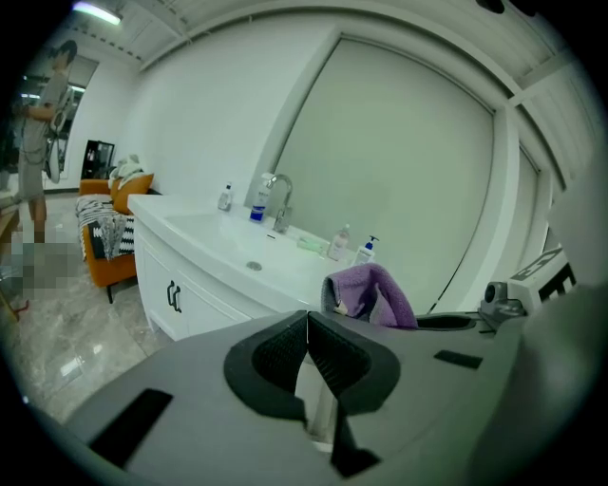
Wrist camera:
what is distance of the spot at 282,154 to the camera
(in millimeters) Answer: roughly 848 mm
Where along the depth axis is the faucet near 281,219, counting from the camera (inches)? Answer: roughly 25.7 in
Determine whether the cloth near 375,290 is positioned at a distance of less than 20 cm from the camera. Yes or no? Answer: yes
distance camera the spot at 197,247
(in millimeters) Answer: roughly 270 mm
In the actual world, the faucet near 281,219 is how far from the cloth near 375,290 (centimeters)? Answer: roughly 57.1 cm
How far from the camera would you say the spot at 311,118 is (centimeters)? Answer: roughly 77.3 cm
